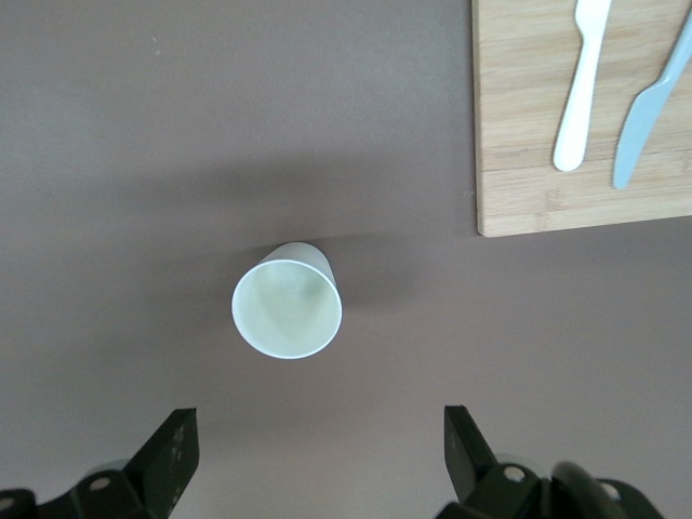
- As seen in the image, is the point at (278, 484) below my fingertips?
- Yes.
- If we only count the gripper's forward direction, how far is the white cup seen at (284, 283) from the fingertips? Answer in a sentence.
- Depth-wise, along the approach, the white cup seen at (284, 283) lies in front of the fingers by 207 millimetres.
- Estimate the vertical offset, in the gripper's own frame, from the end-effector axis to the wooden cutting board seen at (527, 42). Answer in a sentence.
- The gripper's vertical error to the wooden cutting board seen at (527, 42), expressed in its own frame, is 202 millimetres up.
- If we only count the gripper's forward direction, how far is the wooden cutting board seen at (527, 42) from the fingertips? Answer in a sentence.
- Depth-wise, along the approach, the wooden cutting board seen at (527, 42) lies in front of the fingers by 162 millimetres.
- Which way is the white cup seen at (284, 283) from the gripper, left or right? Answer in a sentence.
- From the hand's current position, the white cup seen at (284, 283) is to the left.
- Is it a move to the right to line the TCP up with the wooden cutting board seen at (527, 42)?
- Yes
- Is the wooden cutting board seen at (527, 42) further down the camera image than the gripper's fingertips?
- No.
